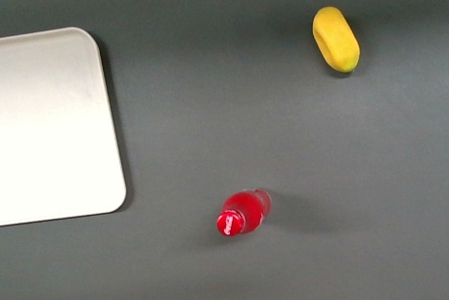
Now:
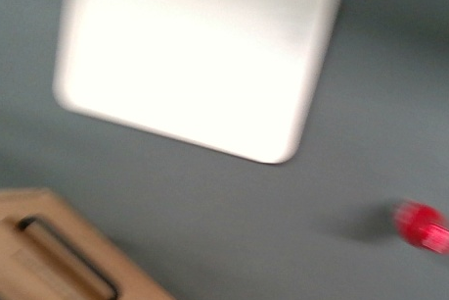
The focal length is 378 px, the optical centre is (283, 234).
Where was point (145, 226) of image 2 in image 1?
out of view
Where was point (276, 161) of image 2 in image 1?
[122, 203]
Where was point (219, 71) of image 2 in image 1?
[36, 147]
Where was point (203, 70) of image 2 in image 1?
[23, 152]
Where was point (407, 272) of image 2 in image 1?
[280, 254]
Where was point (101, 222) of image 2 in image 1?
out of view
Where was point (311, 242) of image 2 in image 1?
[185, 263]
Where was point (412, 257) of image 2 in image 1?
[277, 239]
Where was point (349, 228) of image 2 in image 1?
[211, 237]
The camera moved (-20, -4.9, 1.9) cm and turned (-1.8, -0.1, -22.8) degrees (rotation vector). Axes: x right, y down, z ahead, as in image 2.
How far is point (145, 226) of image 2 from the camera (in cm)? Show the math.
Match in image 1: out of view, so can't triangulate
Depth ≈ 61.5 cm
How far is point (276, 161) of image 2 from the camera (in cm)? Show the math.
Match in image 1: (122, 203)
Lens distortion: small
With the camera's turn undone = (122, 203) rotated by (1.8, 0.1, 22.8) degrees = (149, 131)
Shift in x = 149 - 276 = -127 px
Pixels from centre = 149 - 283 = -134 px
Depth = (focal length * move right - pixels from centre * move ahead) / shift = (378 * (-20) - (-134) * 1.9) / (-127) = (-7560 - (-254.6)) / (-127) = -7305.4 / (-127) = 57.5 cm
